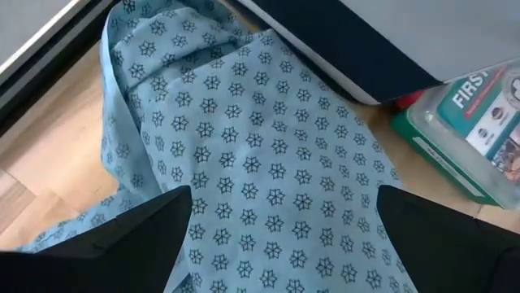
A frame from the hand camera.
Q: Which way to the light-blue patterned cloth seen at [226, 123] from the tool tip, left or right?
A: The answer is left.
Q: How far forward until the jaws are level with the light-blue patterned cloth, in centimetres?
A: 5.7cm.
Q: I want to point straight at the light-blue patterned cloth. In my camera view, up or down?
A: The answer is up.
